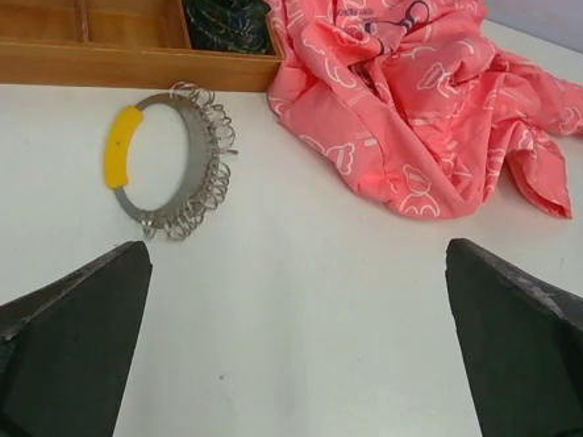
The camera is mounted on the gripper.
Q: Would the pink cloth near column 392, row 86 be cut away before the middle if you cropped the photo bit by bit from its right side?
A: Yes.
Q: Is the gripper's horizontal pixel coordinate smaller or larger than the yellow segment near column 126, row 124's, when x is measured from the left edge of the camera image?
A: Larger.
